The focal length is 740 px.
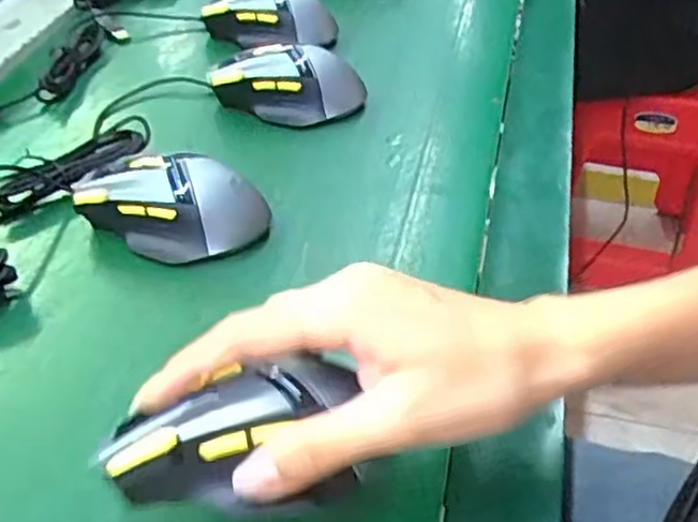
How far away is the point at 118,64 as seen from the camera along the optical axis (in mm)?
604

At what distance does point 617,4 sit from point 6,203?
0.806 m

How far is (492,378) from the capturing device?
0.875 ft

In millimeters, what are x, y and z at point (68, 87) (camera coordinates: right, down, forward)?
(-212, -131, 566)

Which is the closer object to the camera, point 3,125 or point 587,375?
point 587,375

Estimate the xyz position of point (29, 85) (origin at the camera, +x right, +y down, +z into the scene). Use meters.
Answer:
(-0.238, -0.131, 0.560)

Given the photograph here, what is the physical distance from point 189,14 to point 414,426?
1.688ft

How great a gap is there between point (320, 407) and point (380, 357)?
31 millimetres

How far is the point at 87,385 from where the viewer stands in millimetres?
393

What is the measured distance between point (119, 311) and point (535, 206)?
0.874 feet

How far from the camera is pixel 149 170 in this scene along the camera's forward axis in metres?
0.446

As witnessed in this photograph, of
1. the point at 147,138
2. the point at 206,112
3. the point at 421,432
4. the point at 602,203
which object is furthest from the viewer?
the point at 602,203

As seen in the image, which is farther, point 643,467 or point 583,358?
point 643,467

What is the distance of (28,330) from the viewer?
1.378 ft

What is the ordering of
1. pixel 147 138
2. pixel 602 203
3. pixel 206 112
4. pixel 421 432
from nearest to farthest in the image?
pixel 421 432 < pixel 147 138 < pixel 206 112 < pixel 602 203

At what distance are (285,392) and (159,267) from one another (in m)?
0.186

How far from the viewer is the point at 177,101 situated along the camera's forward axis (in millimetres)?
573

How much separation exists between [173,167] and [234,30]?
0.752ft

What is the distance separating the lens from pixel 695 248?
3.941 ft

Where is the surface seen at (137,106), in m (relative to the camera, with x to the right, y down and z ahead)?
(-0.159, -0.117, 0.563)

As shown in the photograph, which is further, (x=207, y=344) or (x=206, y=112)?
(x=206, y=112)

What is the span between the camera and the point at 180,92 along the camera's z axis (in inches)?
22.86

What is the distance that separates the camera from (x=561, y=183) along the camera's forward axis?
0.495 metres
